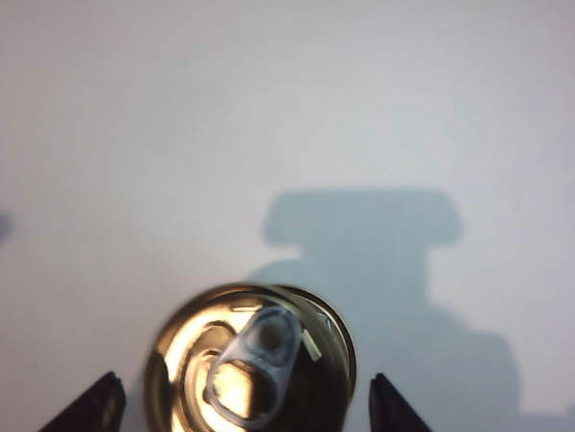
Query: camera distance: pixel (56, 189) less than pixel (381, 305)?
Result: No.
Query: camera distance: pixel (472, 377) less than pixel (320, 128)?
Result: Yes.
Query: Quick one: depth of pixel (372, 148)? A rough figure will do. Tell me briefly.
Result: Close to 20 cm.
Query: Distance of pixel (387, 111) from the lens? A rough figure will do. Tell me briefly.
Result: The camera is 20 cm from pixel (387, 111).
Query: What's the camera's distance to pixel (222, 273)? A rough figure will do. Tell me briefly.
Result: It's 20 cm away.
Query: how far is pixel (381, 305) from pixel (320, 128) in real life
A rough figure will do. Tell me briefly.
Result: approx 9 cm
